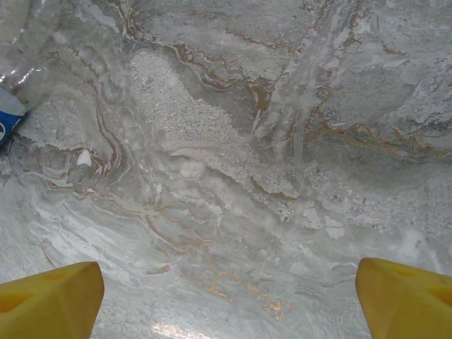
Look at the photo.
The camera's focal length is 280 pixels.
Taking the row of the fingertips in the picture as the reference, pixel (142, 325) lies below it.
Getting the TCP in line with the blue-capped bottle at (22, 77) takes 26.4 cm left and 3.0 cm up.
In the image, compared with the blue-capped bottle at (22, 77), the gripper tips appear lower.
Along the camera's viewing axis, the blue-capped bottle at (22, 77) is 35.4 cm out.
